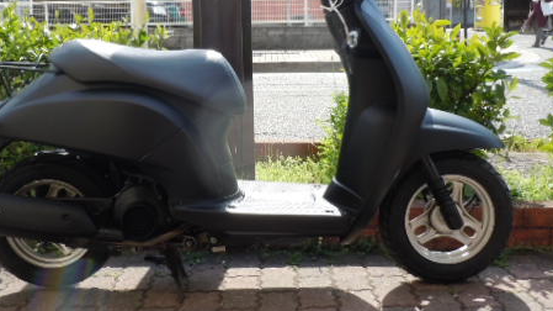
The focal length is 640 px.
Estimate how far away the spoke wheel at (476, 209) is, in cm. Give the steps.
Edge pixels: (379, 219), (513, 219)
Real size ~ 39.6 cm
Size in the image = 513 - 379 = 134 px
Depth = focal length * real size / size in the image = 640 * 39.6 / 134 = 189.1 cm
